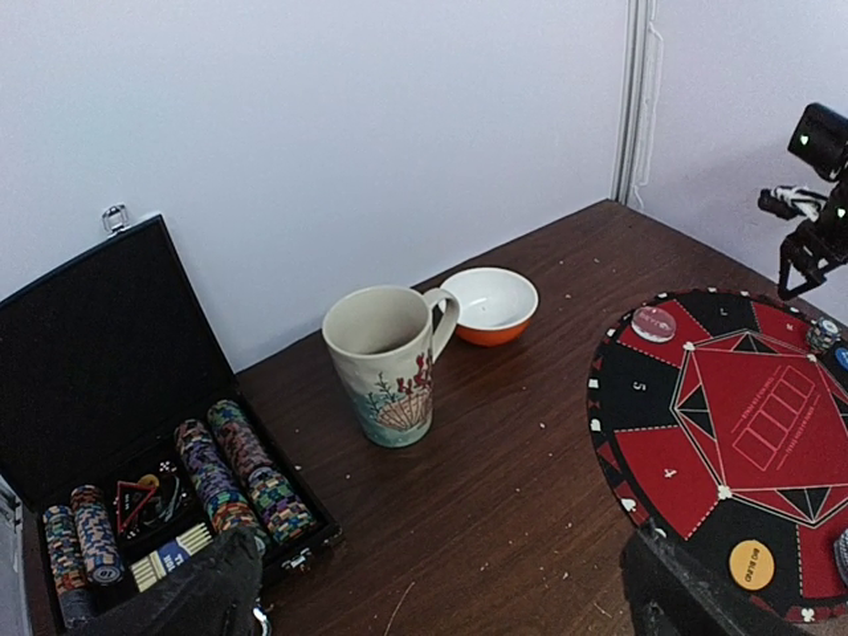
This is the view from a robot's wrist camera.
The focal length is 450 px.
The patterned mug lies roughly 28.3 centimetres from the fingertips.
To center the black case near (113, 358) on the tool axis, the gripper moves 33.1 centimetres left and 9.3 centimetres down.
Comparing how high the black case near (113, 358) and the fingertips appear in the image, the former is higher.
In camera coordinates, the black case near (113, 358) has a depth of 36.8 centimetres.
